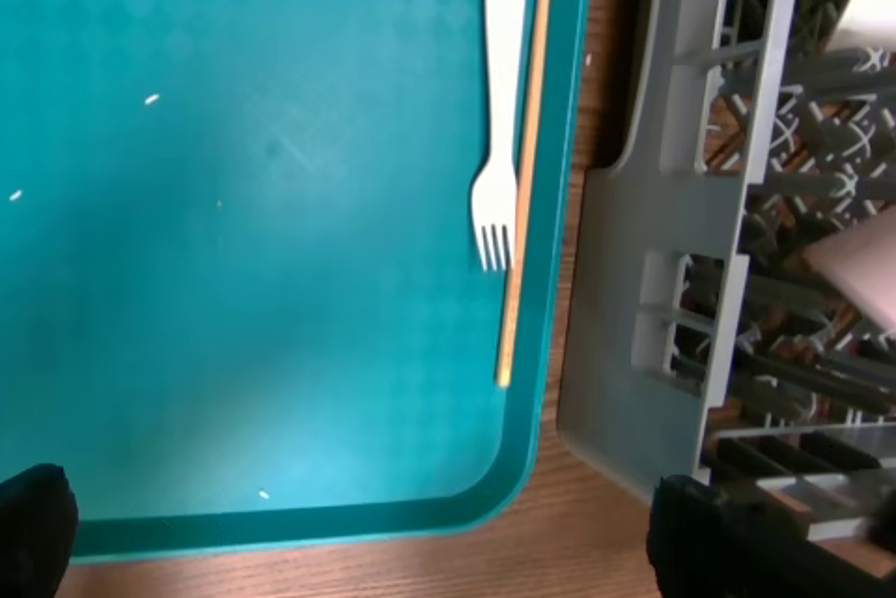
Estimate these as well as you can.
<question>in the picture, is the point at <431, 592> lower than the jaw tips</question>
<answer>yes</answer>
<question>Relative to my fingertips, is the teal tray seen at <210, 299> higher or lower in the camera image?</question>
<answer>higher</answer>
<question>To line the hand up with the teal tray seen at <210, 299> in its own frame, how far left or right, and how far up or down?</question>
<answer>left by 7.6 cm, down by 6.7 cm</answer>
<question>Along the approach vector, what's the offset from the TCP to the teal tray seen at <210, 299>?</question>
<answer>19.6 cm</answer>
